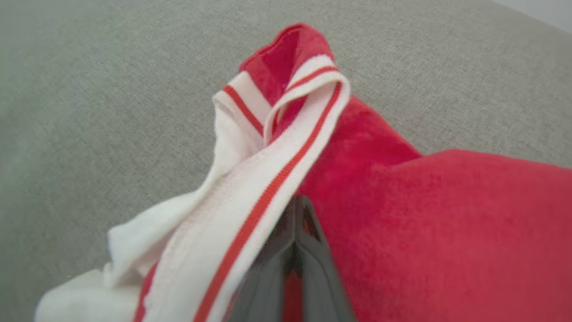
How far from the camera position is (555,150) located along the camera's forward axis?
11.0 centimetres

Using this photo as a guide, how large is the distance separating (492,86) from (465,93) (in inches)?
0.70

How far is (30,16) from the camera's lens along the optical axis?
0.902 ft

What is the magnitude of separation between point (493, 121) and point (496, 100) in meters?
0.016

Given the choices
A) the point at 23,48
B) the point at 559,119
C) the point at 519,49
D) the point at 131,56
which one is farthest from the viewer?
the point at 23,48

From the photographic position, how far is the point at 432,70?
146 mm

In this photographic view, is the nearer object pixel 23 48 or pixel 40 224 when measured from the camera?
pixel 40 224

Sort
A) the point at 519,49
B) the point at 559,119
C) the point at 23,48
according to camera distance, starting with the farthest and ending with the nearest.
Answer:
the point at 23,48
the point at 519,49
the point at 559,119

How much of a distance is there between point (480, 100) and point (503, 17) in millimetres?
95

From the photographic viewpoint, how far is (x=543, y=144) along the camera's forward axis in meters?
0.112

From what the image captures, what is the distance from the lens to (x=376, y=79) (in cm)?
14.6

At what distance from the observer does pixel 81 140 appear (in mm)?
161

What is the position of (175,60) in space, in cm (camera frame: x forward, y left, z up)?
(18.2, 7.6, 6.9)

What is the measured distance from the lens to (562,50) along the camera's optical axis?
0.150 metres

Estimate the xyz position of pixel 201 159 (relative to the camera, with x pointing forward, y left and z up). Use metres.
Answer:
(0.135, 0.045, 0.000)

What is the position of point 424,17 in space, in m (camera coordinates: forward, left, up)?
(0.176, -0.096, 0.100)

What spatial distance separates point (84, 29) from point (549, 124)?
0.346 meters

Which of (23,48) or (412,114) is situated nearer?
(412,114)

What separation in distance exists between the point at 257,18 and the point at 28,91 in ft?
0.622

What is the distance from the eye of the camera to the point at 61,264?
125 mm

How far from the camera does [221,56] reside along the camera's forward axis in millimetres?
176

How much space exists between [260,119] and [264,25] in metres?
0.104

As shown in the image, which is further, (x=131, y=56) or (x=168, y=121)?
(x=131, y=56)
